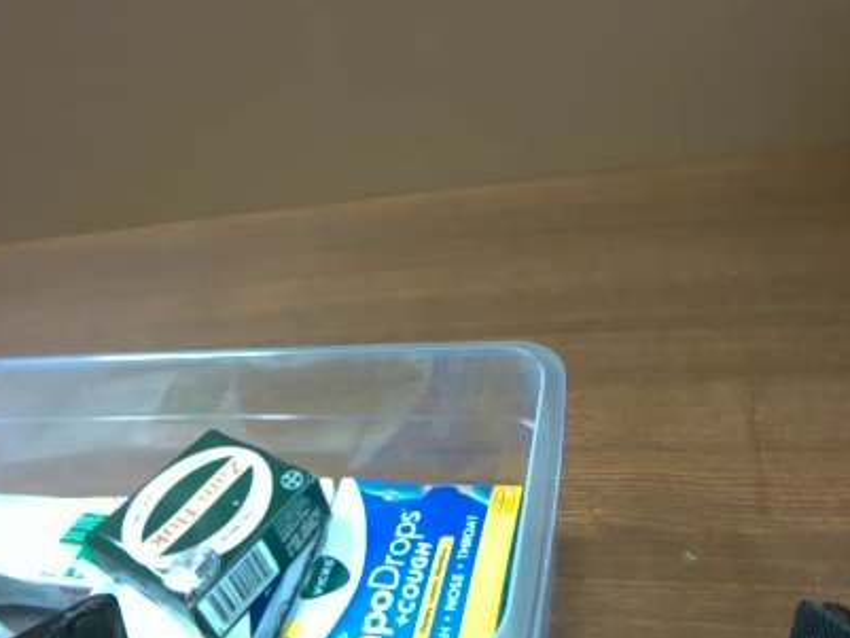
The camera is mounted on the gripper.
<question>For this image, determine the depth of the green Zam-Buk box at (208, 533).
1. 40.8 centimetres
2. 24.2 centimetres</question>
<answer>2</answer>
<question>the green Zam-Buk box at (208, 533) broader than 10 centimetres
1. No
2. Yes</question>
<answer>1</answer>
